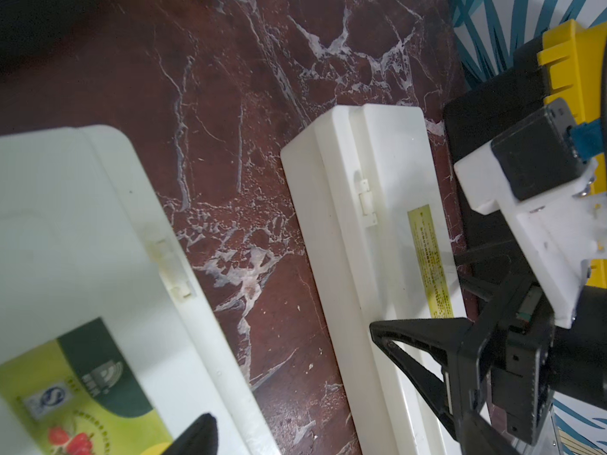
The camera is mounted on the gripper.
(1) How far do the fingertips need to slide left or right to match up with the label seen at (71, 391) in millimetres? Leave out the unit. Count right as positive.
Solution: -90
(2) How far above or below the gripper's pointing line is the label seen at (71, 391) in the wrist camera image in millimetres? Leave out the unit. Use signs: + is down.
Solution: -6
